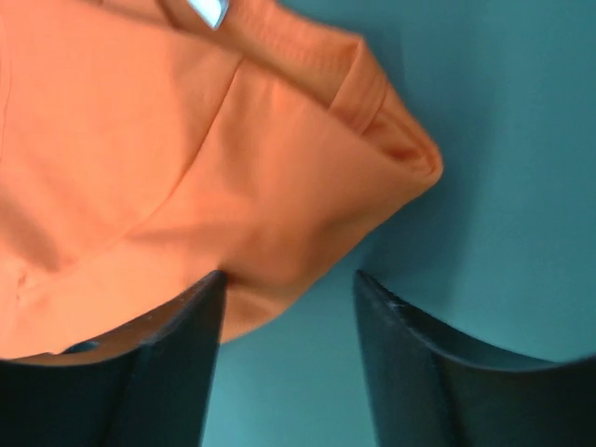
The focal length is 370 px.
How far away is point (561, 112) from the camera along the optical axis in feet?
0.362

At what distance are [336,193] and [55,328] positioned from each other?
186 mm

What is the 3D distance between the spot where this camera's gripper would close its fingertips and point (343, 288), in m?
0.025

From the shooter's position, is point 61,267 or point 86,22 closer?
point 86,22

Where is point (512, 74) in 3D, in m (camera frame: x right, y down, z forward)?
(0.067, -0.047, 0.112)

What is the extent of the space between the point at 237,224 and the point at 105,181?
3.01 inches

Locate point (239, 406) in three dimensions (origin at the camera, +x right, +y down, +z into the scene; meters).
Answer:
(-0.033, 0.101, 0.204)

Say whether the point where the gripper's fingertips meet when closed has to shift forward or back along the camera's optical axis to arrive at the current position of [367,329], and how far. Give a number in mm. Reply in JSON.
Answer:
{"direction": "back", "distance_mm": 28}

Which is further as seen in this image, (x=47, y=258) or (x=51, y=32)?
(x=47, y=258)

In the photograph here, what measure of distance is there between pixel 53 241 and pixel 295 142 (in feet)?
0.476

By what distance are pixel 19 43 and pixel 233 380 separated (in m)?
0.196

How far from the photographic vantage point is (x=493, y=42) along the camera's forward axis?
11.1 cm

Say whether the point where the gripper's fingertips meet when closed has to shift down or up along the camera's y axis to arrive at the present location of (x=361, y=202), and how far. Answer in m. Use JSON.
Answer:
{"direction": "up", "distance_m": 0.028}

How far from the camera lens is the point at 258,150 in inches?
5.31

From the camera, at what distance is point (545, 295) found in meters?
0.128

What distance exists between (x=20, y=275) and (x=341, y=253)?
178mm

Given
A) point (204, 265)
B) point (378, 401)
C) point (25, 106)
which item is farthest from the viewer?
point (25, 106)

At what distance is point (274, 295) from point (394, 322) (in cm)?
6.5

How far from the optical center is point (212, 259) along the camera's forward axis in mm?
147

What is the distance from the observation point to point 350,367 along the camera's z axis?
0.552 ft

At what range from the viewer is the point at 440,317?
145 millimetres

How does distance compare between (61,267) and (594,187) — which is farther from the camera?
(61,267)

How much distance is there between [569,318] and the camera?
0.418 feet

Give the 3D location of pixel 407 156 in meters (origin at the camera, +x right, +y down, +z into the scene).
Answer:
(0.036, -0.023, 0.121)

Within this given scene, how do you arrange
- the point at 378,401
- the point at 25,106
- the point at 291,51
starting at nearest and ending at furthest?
1. the point at 378,401
2. the point at 291,51
3. the point at 25,106

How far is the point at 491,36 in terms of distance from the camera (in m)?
0.111

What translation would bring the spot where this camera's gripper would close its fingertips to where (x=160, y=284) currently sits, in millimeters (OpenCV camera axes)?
(-60, 7, 20)
